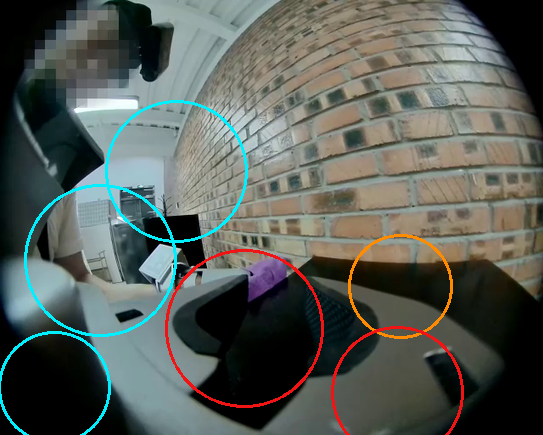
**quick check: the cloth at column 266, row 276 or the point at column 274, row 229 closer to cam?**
The cloth at column 266, row 276.

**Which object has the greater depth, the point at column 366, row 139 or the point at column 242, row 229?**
The point at column 242, row 229.

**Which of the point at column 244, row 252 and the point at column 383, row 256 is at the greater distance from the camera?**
The point at column 244, row 252.

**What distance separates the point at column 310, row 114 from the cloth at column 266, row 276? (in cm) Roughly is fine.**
38 cm.

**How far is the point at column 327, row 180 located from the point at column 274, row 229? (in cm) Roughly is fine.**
22 cm.

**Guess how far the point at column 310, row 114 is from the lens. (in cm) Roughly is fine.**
27 cm.

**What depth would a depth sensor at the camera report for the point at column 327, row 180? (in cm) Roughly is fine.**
28 cm.

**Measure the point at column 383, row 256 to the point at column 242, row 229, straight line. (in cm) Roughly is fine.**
49 cm.

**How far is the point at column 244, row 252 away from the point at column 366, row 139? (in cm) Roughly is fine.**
57 cm.

